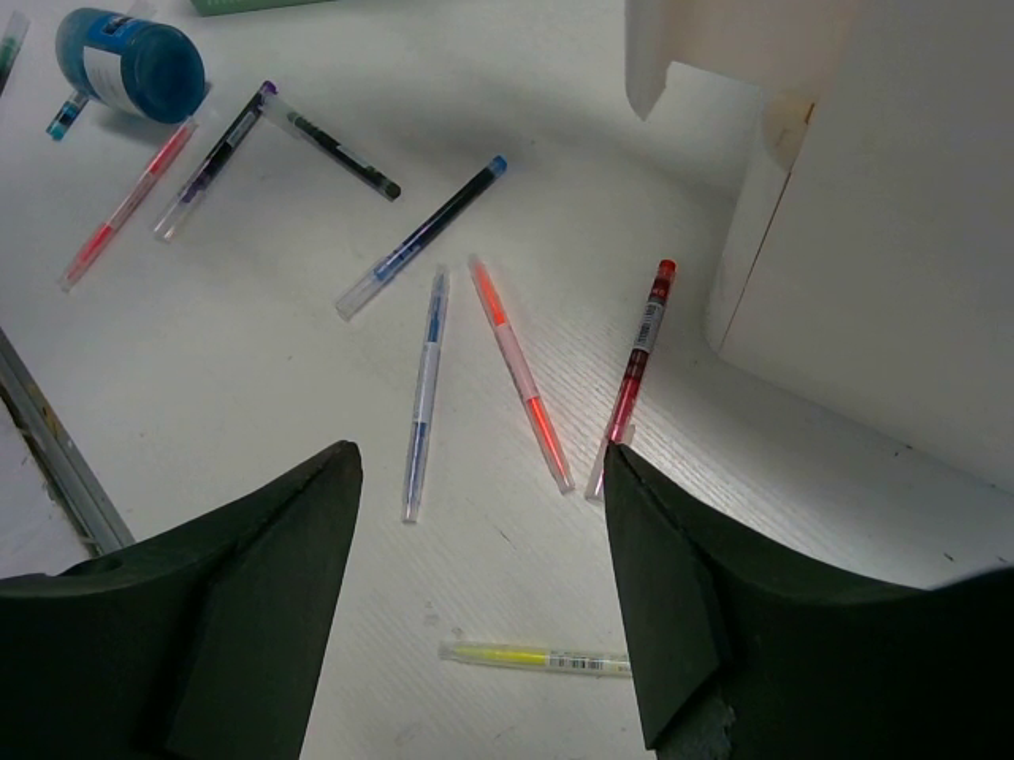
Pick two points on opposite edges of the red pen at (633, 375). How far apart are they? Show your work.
Physical size: about 14.1 cm
Edge pixels: (594, 499), (671, 261)
Size in the image = sqrt((671 - 594)^2 + (499 - 261)^2) = 250 px
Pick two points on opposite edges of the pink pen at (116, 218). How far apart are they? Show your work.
Physical size: about 15.4 cm
Edge pixels: (62, 287), (194, 120)
Size in the image = sqrt((194 - 62)^2 + (287 - 120)^2) = 213 px
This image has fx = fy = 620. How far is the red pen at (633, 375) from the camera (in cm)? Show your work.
Depth = focal length * physical size / size in the image = 620 * 14.1 / 250 = 35.0 cm
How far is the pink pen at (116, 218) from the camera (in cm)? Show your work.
Depth = focal length * physical size / size in the image = 620 * 15.4 / 213 = 44.8 cm
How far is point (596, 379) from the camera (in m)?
0.34
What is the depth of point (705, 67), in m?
0.20
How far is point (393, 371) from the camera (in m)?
0.36
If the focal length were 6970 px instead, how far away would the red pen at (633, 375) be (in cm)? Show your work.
Depth = focal length * physical size / size in the image = 6970 * 14.1 / 250 = 393.1 cm
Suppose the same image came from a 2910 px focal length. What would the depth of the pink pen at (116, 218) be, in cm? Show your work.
Depth = focal length * physical size / size in the image = 2910 * 15.4 / 213 = 210.4 cm
